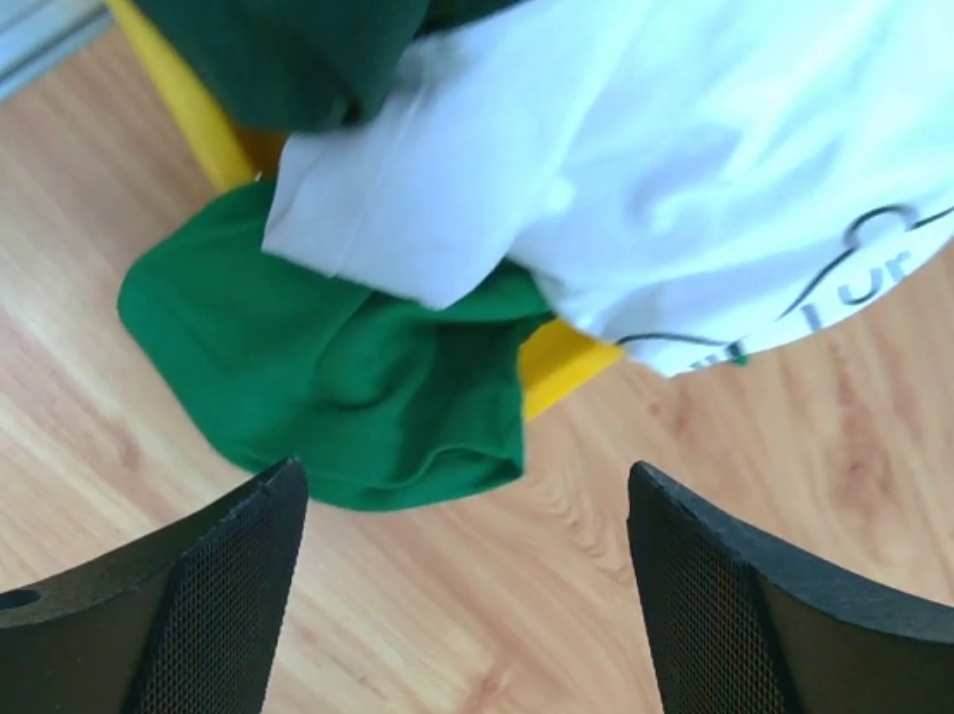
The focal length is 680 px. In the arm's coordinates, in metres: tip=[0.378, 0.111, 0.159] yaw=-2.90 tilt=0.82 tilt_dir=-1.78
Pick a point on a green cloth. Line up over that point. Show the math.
Green cloth: pixel (394, 395)
Spot straight below the gripper: (367, 427)
Gap right in the image ≈ 0.010 m
Gap up in the image ≈ 0.009 m
Image right, in the arm's axes = (cos(yaw), sin(yaw)) = (cos(-2.90), sin(-2.90)) = (-0.971, -0.239)
Image up, in the arm's axes = (-sin(yaw), cos(yaw)) = (0.239, -0.971)
Move = gap right × image right + gap up × image up = 0.010 × (-0.971, -0.239) + 0.009 × (0.239, -0.971) = (-0.008, -0.011) m
New position = tip + move = (0.378, 0.111) + (-0.008, -0.011) = (0.370, 0.100) m
Distance to move = √((-0.008)² + (-0.011)²) = 0.014 m
Lined up already (within 0.02 m)? 0.014 < 0.02, so yes
